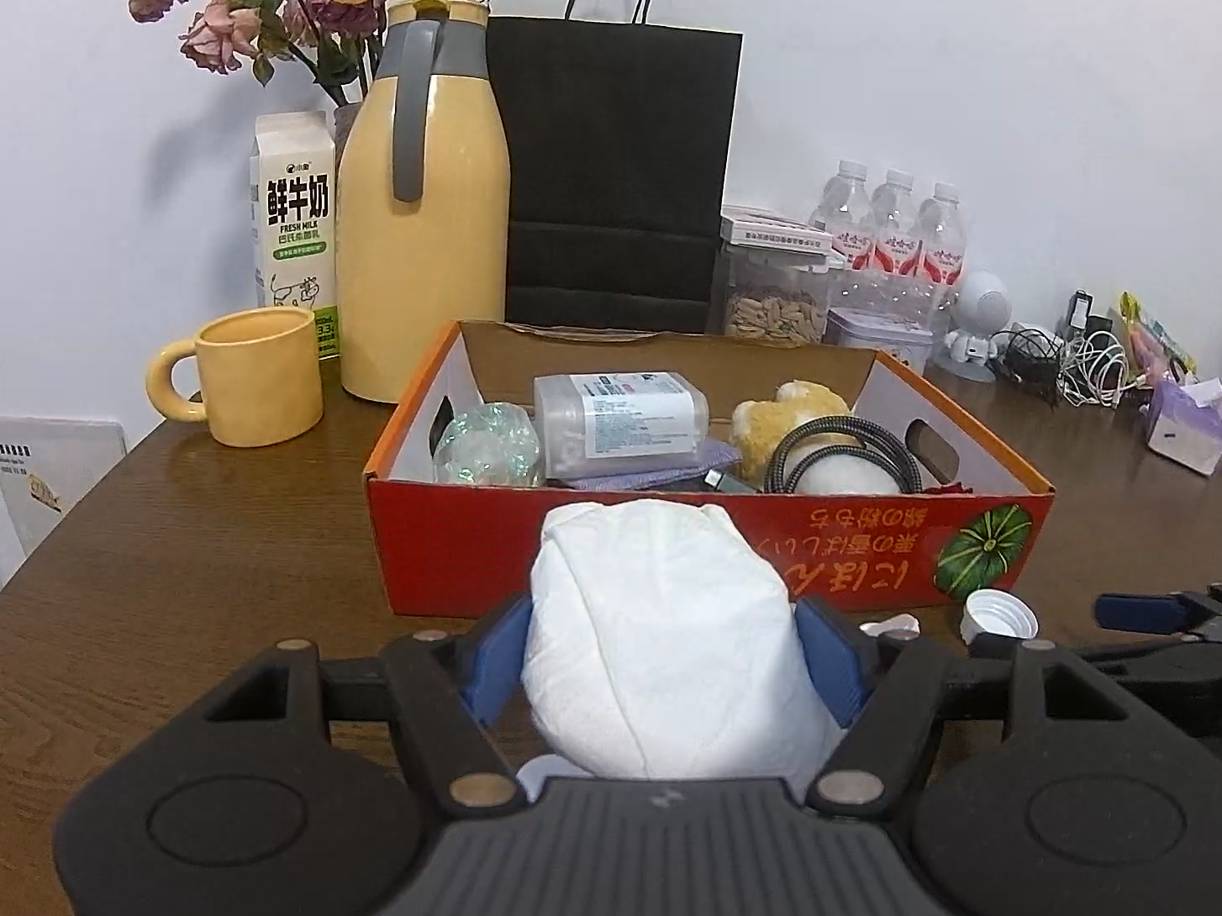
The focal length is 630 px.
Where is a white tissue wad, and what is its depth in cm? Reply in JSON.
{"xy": [665, 655], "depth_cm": 12.2}
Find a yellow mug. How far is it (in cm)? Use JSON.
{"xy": [254, 359], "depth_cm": 34.3}
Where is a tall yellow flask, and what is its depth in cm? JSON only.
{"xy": [422, 192], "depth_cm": 38.2}
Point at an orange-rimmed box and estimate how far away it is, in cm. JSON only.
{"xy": [455, 549], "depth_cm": 24.1}
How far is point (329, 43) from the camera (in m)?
0.424
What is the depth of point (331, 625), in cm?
24.3
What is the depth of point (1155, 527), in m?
0.413
